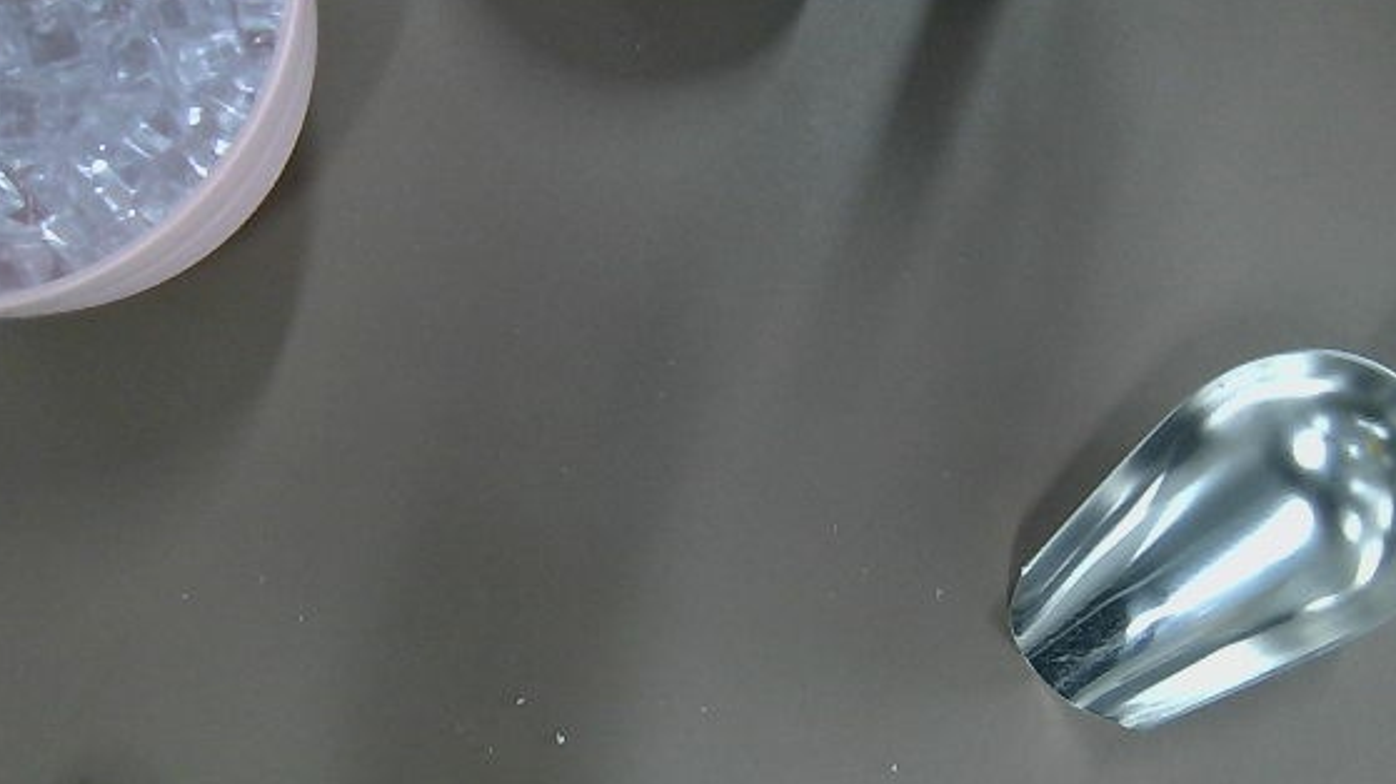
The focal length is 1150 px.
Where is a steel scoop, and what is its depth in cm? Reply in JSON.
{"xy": [1287, 505], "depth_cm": 39.1}
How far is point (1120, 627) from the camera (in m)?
0.395
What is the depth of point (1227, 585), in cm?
39.0
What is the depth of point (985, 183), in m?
0.417
